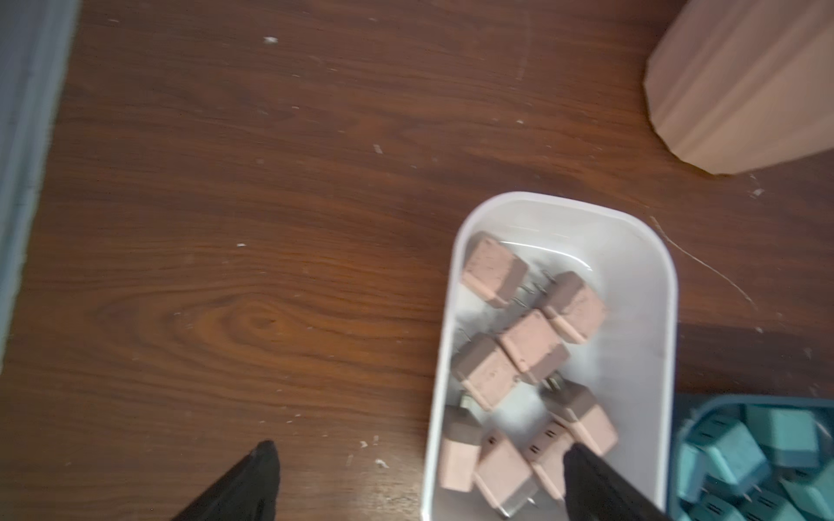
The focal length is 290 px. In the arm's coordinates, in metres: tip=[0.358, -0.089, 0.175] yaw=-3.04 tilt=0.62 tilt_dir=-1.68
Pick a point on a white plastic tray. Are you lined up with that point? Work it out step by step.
White plastic tray: at (563, 234)
Going straight down, the gripper lands at: (390, 364)
Gap right in the picture ≈ 0.149 m
Gap up in the picture ≈ 0.103 m
Picture right, in the arm's axes = (cos(yaw), sin(yaw)) = (cos(-3.04), sin(-3.04)) = (-0.995, -0.101)
Picture up, in the arm's axes = (-sin(yaw), cos(yaw)) = (0.101, -0.995)
Move = gap right × picture right + gap up × picture up = 0.149 × (-0.995, -0.101) + 0.103 × (0.101, -0.995) = (-0.138, -0.118) m
Target = tip + move = (0.358, -0.089) + (-0.138, -0.118) = (0.220, -0.207) m
Distance to move = √((-0.138)² + (-0.118)²) = 0.182 m
Lined up (within 0.02 m)? 0.182 ≥ 0.02, so no
